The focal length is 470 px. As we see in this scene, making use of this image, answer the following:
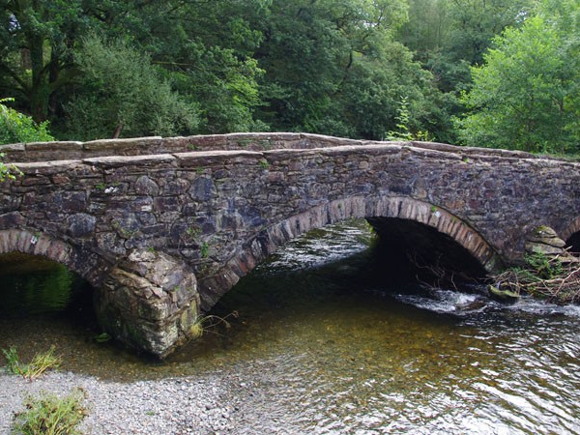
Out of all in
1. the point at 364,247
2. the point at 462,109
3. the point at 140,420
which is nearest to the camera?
the point at 140,420

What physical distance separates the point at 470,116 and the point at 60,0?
15088mm

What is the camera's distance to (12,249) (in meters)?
6.19

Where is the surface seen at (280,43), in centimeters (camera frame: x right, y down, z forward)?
(-41, -776, 2093)

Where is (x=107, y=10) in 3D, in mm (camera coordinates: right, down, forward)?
(-5620, -6397, 14551)

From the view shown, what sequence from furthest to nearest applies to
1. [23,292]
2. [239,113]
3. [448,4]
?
[448,4] → [239,113] → [23,292]

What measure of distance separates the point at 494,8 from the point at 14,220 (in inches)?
1103

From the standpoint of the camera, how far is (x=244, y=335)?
7.70m

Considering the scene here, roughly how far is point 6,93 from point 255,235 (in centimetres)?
1117

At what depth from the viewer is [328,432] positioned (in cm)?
542

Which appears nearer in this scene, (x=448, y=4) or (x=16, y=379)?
(x=16, y=379)

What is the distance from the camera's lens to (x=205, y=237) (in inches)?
294

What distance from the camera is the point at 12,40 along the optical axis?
1292 cm

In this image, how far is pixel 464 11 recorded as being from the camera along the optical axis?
90.0 feet

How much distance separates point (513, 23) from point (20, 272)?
27313mm

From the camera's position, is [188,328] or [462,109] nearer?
[188,328]

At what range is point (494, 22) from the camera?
2658 cm

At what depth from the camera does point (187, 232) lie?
7.34 m

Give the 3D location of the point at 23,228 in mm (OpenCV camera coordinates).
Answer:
(-3524, 147, 6249)

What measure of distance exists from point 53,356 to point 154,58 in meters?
12.8

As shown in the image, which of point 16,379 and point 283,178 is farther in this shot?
point 283,178

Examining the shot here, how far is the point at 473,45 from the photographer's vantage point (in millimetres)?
27106

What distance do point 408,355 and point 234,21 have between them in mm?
13975
